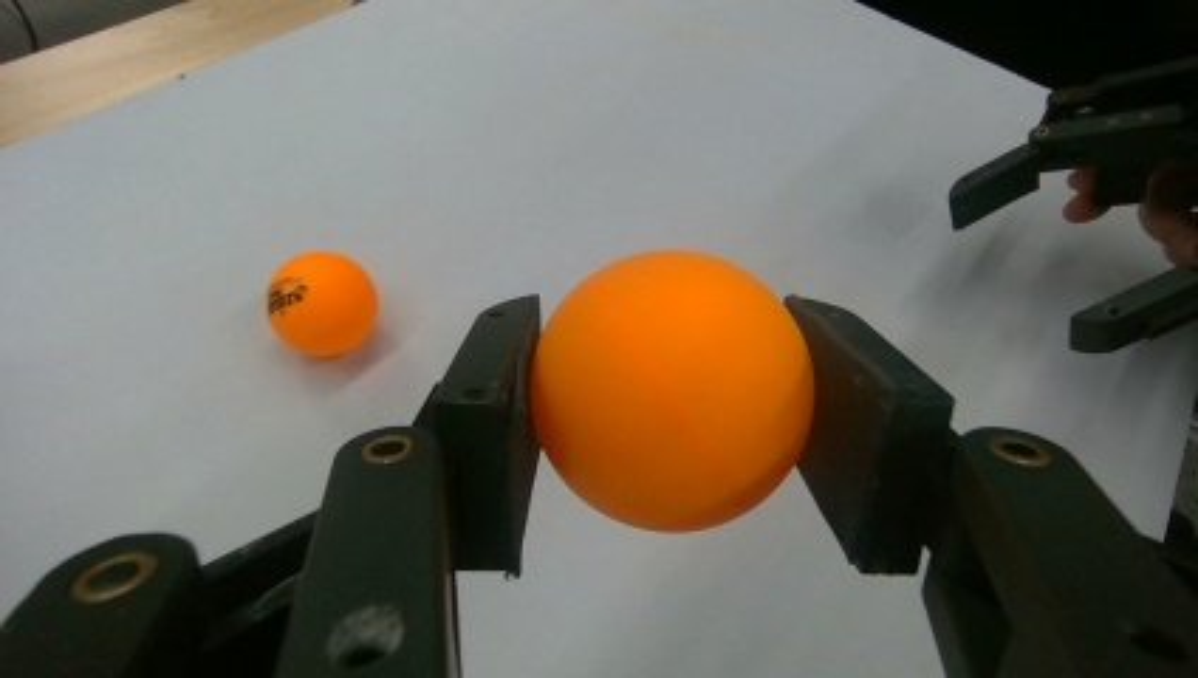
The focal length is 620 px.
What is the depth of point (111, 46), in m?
0.37
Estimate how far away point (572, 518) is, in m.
0.22
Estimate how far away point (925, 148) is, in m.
0.36
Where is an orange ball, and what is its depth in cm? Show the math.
Position in the image: (323, 298)
Edges: (322, 252), (322, 357)
Size in the image = 357 - 252 = 105 px
Real size ≈ 3.9 cm
Depth = focal length · real size / size in the image = 620 · 3.9 / 105 = 23.0 cm
